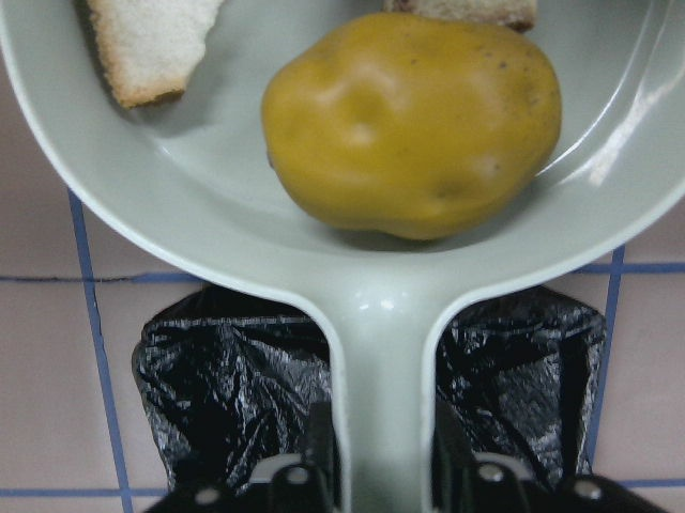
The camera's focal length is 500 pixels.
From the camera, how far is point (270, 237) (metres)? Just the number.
0.17

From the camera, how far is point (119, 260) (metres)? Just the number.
0.45

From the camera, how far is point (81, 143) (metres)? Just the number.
0.15

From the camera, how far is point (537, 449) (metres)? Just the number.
0.41

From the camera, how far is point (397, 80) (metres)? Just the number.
0.13

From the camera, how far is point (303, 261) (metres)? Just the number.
0.16

